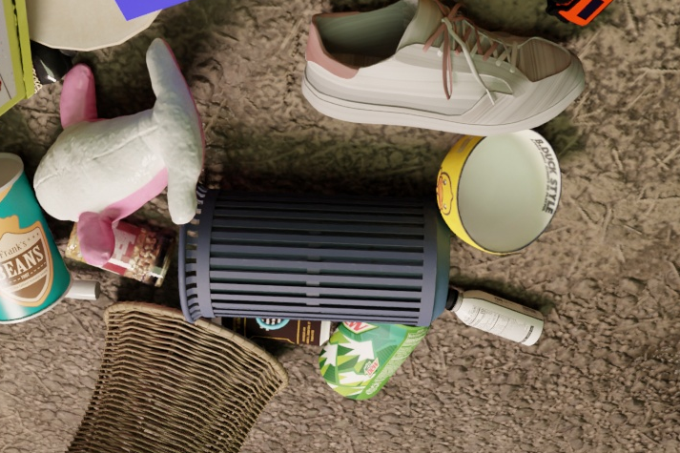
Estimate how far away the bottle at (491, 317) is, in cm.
96.9
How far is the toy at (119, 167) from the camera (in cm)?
80.7
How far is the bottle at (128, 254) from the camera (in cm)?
93.3
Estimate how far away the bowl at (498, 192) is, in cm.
80.9
